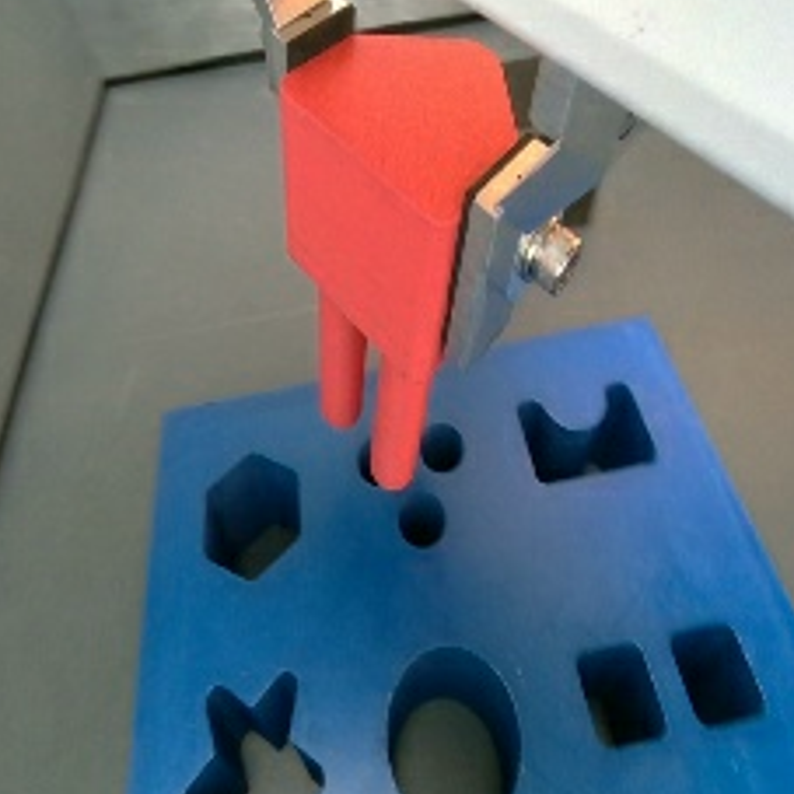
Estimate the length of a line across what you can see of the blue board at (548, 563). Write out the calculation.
Actual size ~ 23.0 cm
Edge pixels: (152, 563), (767, 563)
Size in pixels = 767 - 152 = 615 px
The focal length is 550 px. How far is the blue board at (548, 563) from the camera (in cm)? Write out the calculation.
Distance = focal length * actual size / size in pixels = 550 * 23.0 / 615 = 20.6 cm
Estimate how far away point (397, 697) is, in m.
0.19
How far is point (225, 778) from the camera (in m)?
0.20
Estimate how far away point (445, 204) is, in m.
0.12
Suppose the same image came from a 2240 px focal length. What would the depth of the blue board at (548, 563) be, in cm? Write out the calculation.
Distance = focal length * actual size / size in pixels = 2240 * 23.0 / 615 = 83.8 cm
